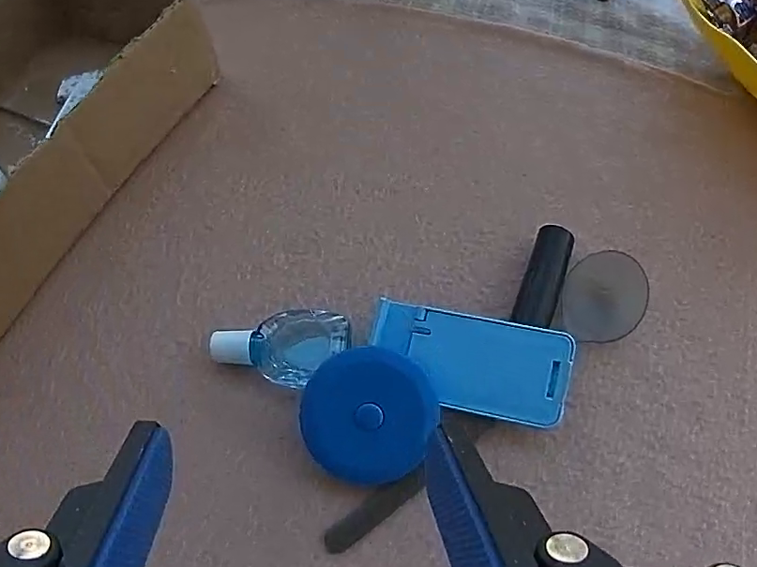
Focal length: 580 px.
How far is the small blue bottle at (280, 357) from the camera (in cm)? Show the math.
Physical size ≈ 2.9 cm
Edges: (280, 312), (280, 385)
Apparent size = 385 - 312 = 73 px
Distance = focal length × physical size / apparent size = 580 × 2.9 / 73 = 23.0 cm
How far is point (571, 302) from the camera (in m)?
0.218
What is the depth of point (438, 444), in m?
0.108
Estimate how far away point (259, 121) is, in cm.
29.9
